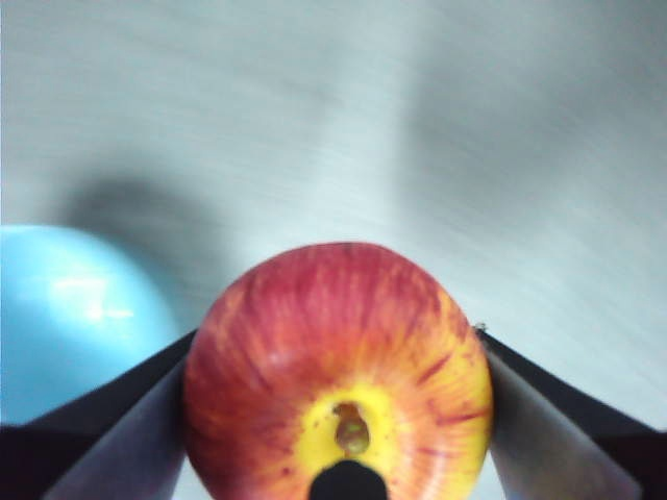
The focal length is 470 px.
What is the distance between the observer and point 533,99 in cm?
22.0

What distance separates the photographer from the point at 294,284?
94 millimetres

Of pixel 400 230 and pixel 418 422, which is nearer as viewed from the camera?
pixel 418 422

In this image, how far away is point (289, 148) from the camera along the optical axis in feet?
0.799

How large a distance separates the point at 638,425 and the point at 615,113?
0.178 m

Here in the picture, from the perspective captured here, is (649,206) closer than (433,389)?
No

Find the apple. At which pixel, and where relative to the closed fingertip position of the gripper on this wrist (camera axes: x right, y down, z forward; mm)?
(339,380), offset (0, -1, -46)

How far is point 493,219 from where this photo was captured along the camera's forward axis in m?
0.233

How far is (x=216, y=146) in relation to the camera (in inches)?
9.83

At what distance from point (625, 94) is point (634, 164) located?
0.104 feet

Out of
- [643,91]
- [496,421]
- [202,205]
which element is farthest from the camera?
[202,205]

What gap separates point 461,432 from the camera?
3.65 inches

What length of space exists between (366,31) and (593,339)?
18.8 cm

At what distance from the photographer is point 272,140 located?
0.801ft

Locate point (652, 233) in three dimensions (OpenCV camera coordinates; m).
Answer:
(0.147, -0.007, 0.223)

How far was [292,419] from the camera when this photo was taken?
0.087 m

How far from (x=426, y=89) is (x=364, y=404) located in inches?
7.01

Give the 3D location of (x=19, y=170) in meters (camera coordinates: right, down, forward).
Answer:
(-0.186, -0.045, 0.272)
